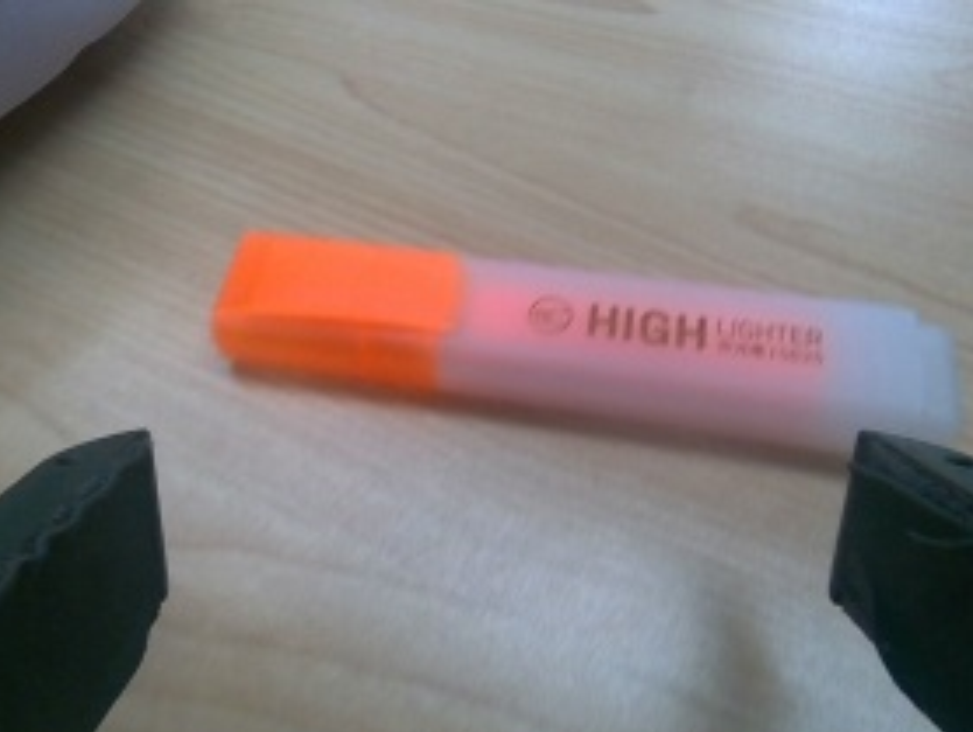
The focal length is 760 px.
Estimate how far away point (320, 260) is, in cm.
13.4
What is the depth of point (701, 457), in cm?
12.7
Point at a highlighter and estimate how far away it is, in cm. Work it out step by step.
Location: (582, 330)
Endpoints: (215, 305), (958, 395)
Size in pixels = √((958 − 215)² + (395 − 305)²) = 748 px
True size ≈ 12.1 cm
Depth = focal length × true size ÷ size in pixels = 760 × 12.1 ÷ 748 = 12.3 cm
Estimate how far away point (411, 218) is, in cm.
15.4
